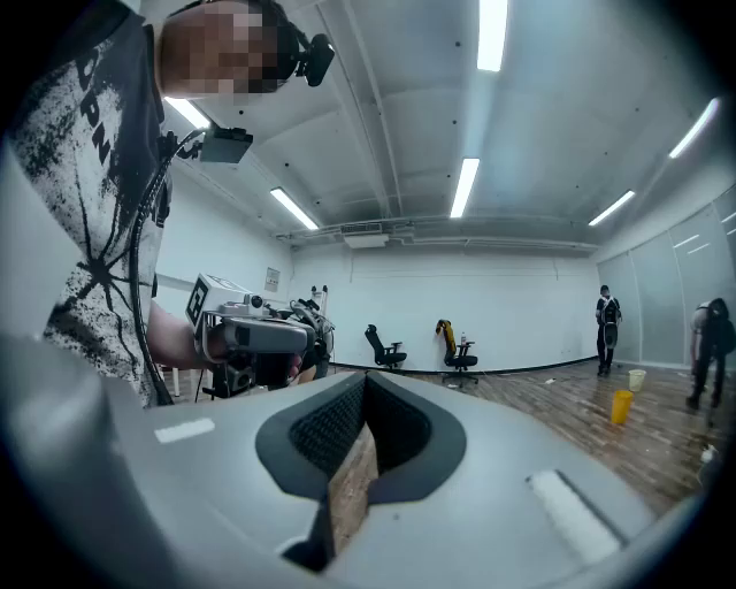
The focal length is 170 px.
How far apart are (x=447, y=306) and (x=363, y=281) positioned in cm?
205.2

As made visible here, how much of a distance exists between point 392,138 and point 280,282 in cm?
408.8

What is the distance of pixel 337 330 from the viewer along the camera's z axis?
4181 millimetres

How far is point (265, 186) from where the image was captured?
2.648m

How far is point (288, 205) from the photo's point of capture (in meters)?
2.498

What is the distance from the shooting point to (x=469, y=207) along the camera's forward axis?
3.443 metres

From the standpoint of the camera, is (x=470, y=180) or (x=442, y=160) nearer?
(x=470, y=180)

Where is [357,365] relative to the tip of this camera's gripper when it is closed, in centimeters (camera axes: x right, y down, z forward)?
(-28.4, 177.6, 379.3)

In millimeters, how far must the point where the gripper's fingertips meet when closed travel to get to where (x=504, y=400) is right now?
3085

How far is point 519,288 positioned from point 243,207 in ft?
20.424

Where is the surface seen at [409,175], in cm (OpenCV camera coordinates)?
(71.9, -199.4, 273.1)

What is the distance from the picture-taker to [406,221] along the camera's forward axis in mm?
3272

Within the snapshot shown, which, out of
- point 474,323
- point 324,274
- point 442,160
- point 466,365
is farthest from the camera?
point 324,274

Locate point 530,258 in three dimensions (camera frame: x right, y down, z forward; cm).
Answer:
(391.0, -71.9, 329.1)

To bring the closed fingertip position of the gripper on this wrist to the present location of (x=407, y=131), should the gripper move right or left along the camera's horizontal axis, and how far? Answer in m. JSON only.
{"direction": "right", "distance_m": 0.552}

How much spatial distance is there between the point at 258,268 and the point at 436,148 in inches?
167.73

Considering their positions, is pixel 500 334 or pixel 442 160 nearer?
pixel 442 160

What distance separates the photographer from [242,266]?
10.526 feet

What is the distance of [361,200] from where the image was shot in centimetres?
335.9

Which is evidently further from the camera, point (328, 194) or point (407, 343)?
point (407, 343)

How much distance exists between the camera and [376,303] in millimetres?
4074

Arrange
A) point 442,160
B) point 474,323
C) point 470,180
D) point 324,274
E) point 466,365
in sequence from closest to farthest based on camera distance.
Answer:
point 470,180
point 442,160
point 466,365
point 474,323
point 324,274

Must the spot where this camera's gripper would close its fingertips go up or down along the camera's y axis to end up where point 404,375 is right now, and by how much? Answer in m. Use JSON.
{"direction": "down", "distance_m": 1.826}

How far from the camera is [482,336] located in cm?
333.7

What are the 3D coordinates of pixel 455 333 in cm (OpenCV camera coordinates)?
(188.7, 98.5, 350.1)

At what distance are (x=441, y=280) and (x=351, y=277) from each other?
216.1 cm

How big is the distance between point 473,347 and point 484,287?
1.382m
